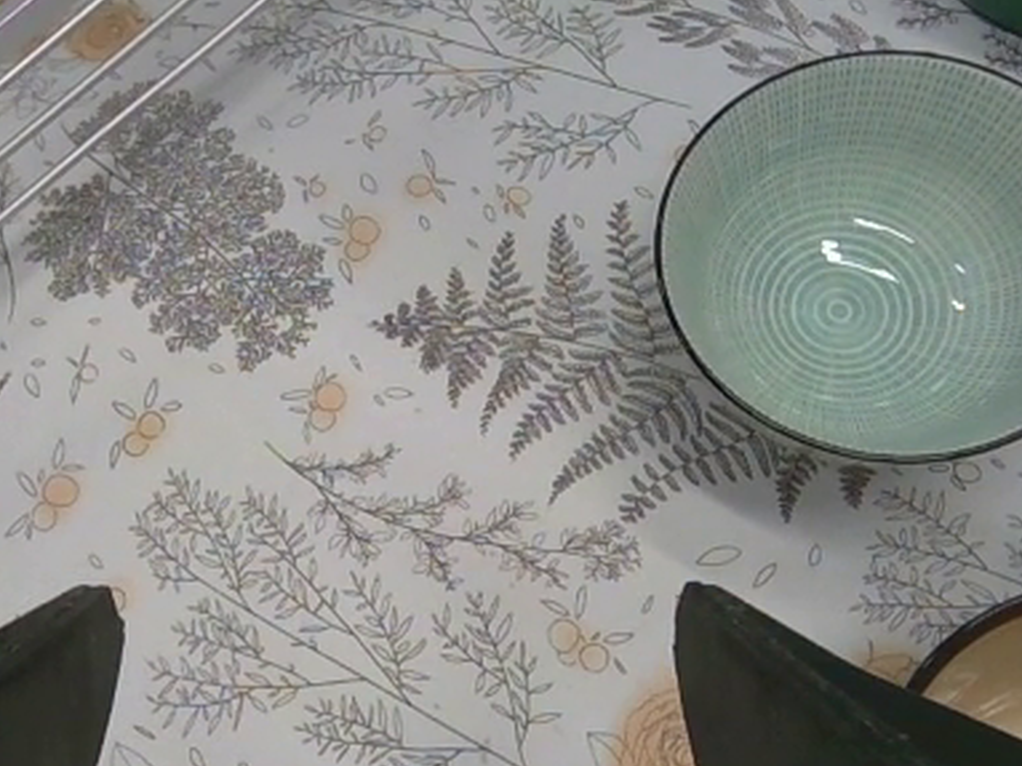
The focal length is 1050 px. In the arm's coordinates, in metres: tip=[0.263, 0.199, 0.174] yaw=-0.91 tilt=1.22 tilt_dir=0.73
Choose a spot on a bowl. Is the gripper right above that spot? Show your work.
Bowl: at (897, 238)
Going straight down, the gripper lands at: (507, 726)
Error right in the image ≈ 0.117 m
Error up in the image ≈ 0.129 m
Image right, in the arm's axes = (cos(yaw), sin(yaw)) = (cos(-0.91), sin(-0.91)) = (0.614, -0.790)
Image up, in the arm's axes = (-sin(yaw), cos(yaw)) = (0.790, 0.614)
Move = error right * image right + error up * image up = 0.117 * (0.614, -0.790) + 0.129 * (0.790, 0.614) = (0.174, -0.013) m
New position = tip + move = (0.263, 0.199) + (0.174, -0.013) = (0.437, 0.186) m
Length of the move = sqrt(0.174^2 + (-0.013)^2) = 0.174 m
Lined up (within 0.02 m)? 0.174 >= 0.02, so no
